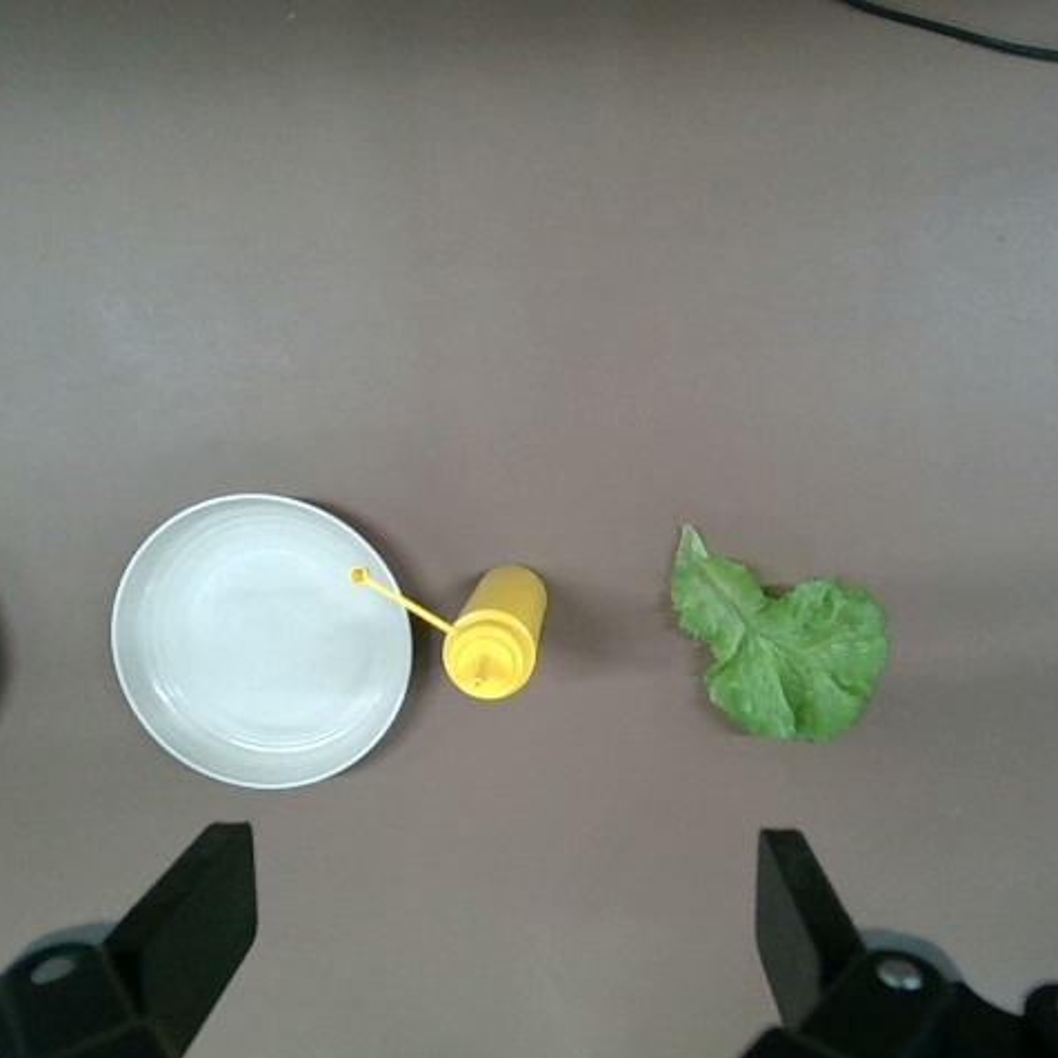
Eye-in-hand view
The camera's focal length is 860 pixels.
(1) For this image, determine the depth of the lettuce leaf. Use a full sentence. Not visible? Then just say can't see it.
Solution: The estimated depth of the lettuce leaf from the camera is 56.5 centimetres.
